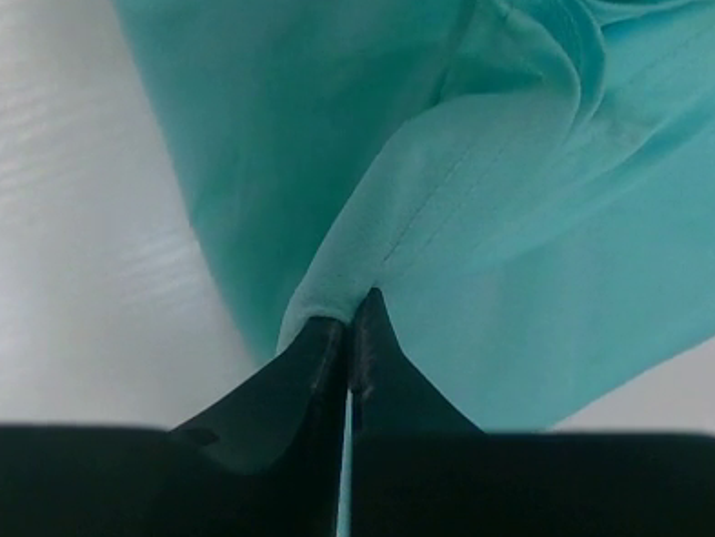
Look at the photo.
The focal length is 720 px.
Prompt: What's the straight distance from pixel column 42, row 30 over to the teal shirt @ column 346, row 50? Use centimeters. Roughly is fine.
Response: 8 cm

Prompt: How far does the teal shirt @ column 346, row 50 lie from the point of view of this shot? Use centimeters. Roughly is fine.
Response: 20 cm

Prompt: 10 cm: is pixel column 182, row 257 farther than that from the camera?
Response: yes

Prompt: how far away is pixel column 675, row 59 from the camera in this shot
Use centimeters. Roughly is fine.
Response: 22 cm

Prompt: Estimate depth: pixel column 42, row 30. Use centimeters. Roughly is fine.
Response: 17 cm

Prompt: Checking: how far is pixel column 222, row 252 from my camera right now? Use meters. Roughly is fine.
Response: 0.22 m

